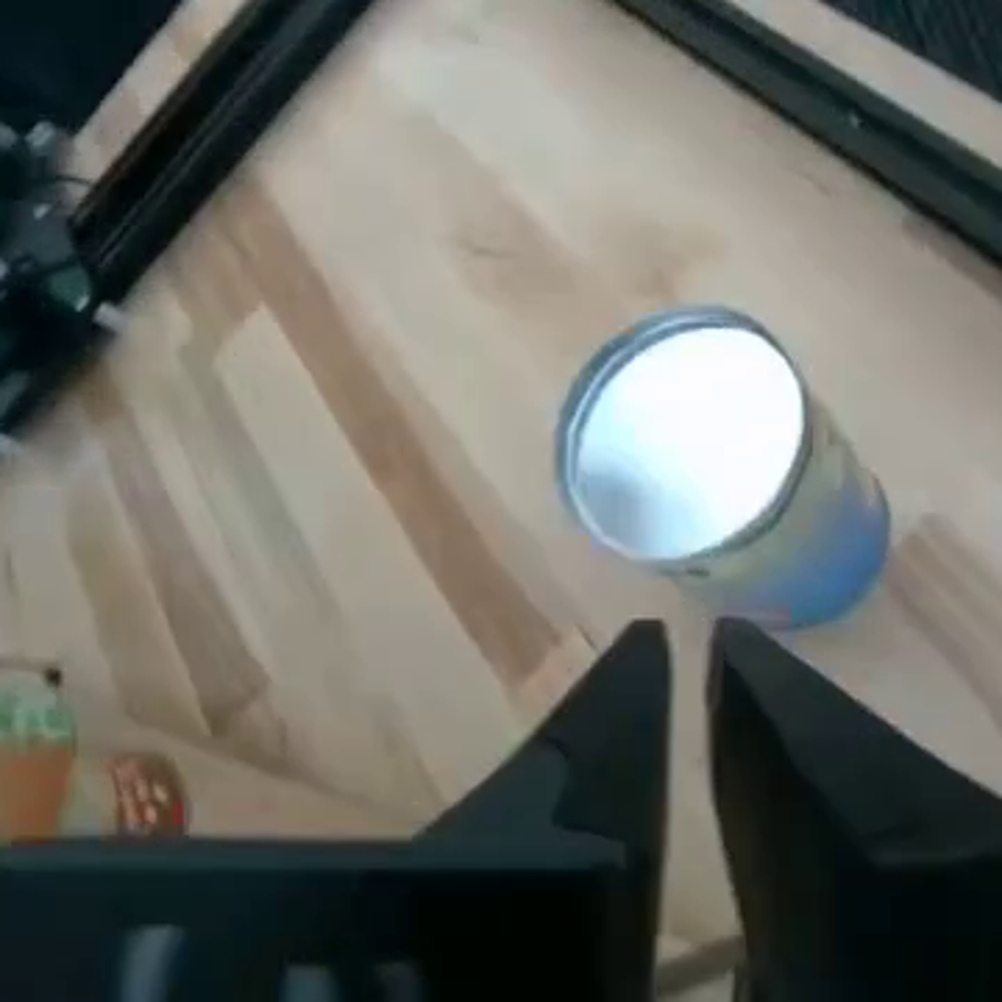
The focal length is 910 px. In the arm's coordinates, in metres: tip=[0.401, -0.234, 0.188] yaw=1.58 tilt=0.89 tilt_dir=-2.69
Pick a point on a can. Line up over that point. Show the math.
Can: pixel (716, 482)
Going straight down, the gripper lands at: (940, 803)
Error right in the image ≈ -0.025 m
Error up in the image ≈ 0.065 m
Image right, in the arm's axes = (cos(yaw), sin(yaw)) = (cos(1.58), sin(1.58)) = (-0.009, 1.000)
Image up, in the arm's axes = (-sin(yaw), cos(yaw)) = (-1.000, -0.009)
Move = error right * image right + error up * image up = -0.025 * (-0.009, 1.000) + 0.065 * (-1.000, -0.009) = (-0.065, -0.026) m
Target = tip + move = (0.401, -0.234) + (-0.065, -0.026) = (0.336, -0.260) m
Length of the move = sqrt((-0.065)^2 + (-0.026)^2) = 0.070 m
Lined up before the move (within 0.02 m)? 0.070 >= 0.02, so no
